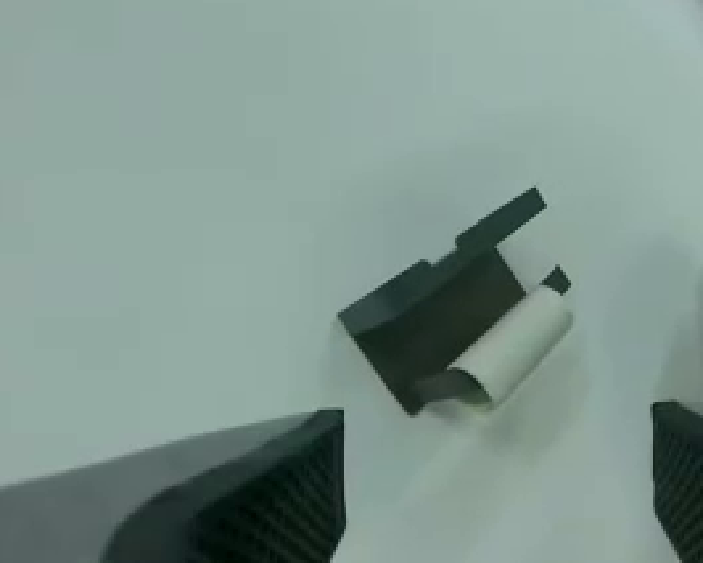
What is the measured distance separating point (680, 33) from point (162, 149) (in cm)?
162.1

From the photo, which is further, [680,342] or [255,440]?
[680,342]

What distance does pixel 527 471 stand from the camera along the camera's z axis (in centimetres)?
32.1

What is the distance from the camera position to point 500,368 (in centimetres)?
24.3

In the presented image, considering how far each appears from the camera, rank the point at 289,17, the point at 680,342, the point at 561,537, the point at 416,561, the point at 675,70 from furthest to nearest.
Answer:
the point at 675,70
the point at 680,342
the point at 289,17
the point at 561,537
the point at 416,561

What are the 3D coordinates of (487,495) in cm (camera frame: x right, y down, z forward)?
(10.0, 18.2, 30.6)

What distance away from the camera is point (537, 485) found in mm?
320

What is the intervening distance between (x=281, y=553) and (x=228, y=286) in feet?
0.780

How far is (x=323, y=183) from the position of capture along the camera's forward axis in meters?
0.337

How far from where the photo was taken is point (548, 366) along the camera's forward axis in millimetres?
359

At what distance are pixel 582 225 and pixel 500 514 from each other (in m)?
0.338

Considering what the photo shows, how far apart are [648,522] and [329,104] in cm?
55.9

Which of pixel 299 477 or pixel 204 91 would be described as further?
pixel 204 91

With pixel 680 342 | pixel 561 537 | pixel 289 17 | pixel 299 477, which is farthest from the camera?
pixel 680 342

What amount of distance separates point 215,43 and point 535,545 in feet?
1.716

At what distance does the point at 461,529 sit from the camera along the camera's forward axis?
11.49 inches

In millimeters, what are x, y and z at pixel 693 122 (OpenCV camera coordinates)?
(830, -389, 691)

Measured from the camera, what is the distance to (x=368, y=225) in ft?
1.118

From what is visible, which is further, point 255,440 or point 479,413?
point 479,413

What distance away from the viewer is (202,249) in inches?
11.63

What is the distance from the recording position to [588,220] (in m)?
0.435

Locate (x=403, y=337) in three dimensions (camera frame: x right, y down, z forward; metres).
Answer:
(0.039, 0.045, 0.322)

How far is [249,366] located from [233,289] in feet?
0.175
